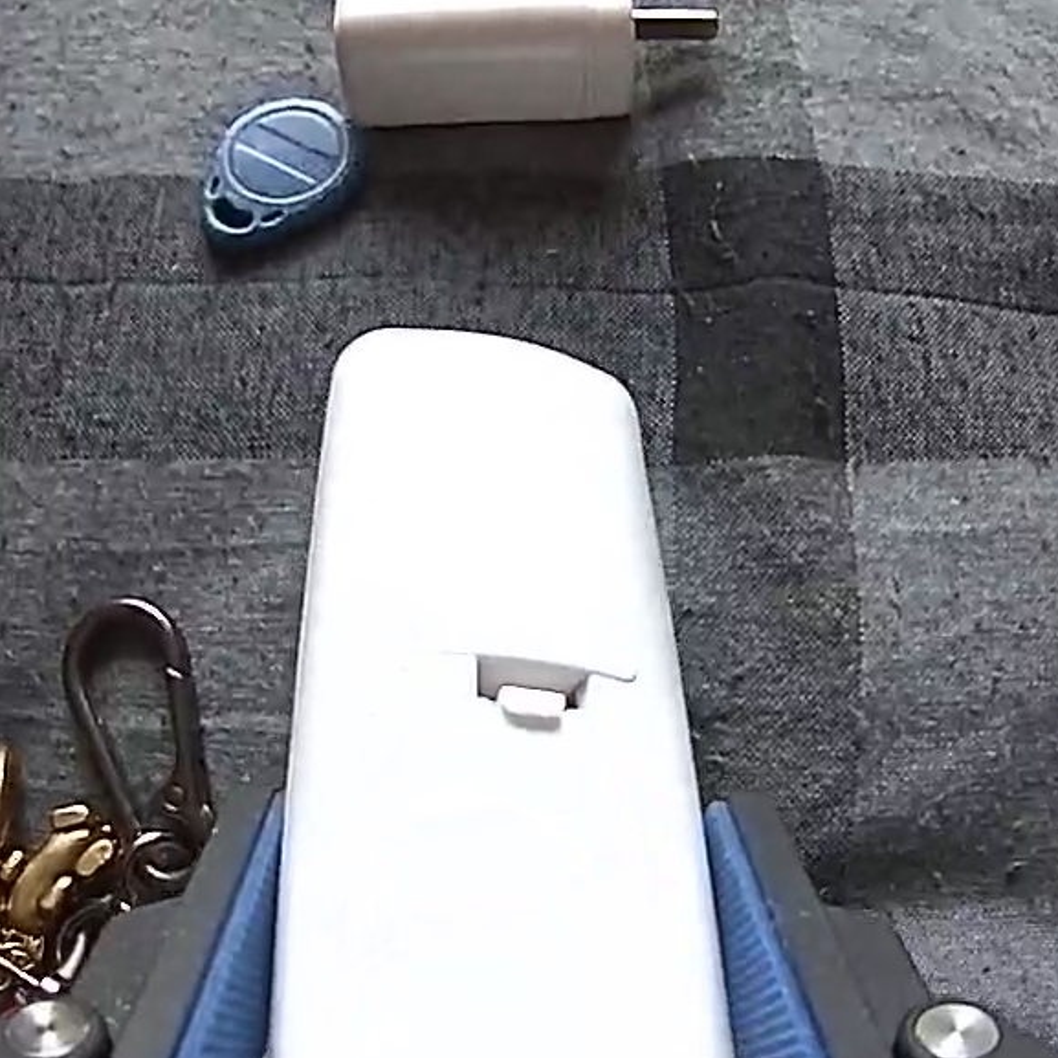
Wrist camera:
To drag the blue key fob across to the carabiner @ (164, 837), does it go up or down in the image? Answer: Down.
Is the blue key fob too wide to fit between the fingers when they open to 1.8 in? Answer: No.
